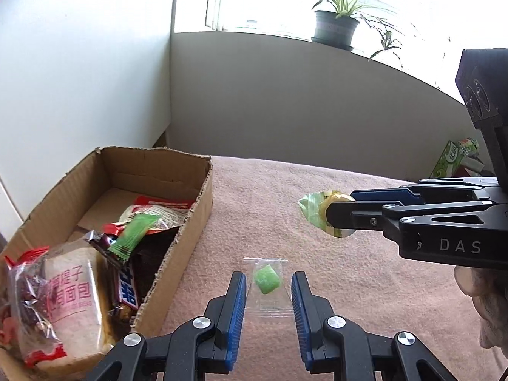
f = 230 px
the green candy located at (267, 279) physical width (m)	0.012
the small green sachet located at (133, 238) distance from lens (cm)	15.0
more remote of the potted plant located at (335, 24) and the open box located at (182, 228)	potted plant
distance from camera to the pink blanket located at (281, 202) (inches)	11.4
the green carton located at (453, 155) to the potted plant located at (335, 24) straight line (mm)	704
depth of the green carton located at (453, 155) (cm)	73.4
